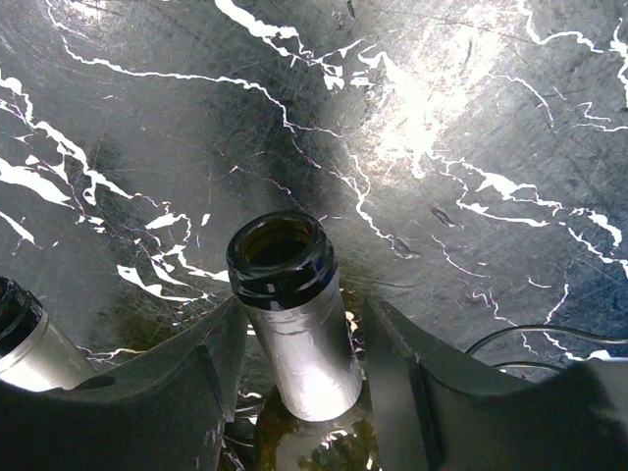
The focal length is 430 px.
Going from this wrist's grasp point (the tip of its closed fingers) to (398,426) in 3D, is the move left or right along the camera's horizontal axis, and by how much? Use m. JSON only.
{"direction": "right", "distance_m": 0.019}

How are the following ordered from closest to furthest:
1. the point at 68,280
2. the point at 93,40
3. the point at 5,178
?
the point at 93,40
the point at 5,178
the point at 68,280

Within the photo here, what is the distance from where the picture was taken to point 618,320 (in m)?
0.23

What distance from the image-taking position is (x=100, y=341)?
8.09 inches

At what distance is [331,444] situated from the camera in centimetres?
14.5

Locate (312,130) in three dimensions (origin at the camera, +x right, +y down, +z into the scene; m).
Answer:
(-0.001, -0.036, 0.147)

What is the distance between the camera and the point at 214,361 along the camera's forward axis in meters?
0.09

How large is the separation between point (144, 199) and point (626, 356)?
0.888 ft

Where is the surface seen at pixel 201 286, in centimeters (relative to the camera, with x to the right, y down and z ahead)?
(-5.0, 2.2, 18.7)

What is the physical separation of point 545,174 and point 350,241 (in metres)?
0.08

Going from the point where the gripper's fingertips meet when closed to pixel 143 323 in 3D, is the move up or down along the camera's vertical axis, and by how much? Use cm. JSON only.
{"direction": "down", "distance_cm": 2.1}

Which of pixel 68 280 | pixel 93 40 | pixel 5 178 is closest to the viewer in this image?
pixel 93 40

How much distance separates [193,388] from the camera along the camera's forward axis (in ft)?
0.23

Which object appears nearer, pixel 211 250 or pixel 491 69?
pixel 491 69

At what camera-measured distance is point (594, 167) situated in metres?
0.17

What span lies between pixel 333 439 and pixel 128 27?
14.5cm

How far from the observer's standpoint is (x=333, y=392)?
134mm

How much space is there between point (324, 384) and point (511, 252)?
11.0 cm

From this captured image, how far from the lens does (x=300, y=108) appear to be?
0.466 feet

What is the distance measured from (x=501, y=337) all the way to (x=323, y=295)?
15.7cm

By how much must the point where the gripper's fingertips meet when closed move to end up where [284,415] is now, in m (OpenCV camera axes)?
(-0.008, 0.048, 0.012)

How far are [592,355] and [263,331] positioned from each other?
0.22 m

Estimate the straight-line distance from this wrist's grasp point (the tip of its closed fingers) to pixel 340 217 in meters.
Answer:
0.04

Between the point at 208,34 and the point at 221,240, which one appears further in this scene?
the point at 221,240

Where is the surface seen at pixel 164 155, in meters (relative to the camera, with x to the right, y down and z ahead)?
(-0.052, -0.028, 0.148)

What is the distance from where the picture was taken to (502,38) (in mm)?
133

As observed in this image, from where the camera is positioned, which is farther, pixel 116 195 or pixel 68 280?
pixel 68 280
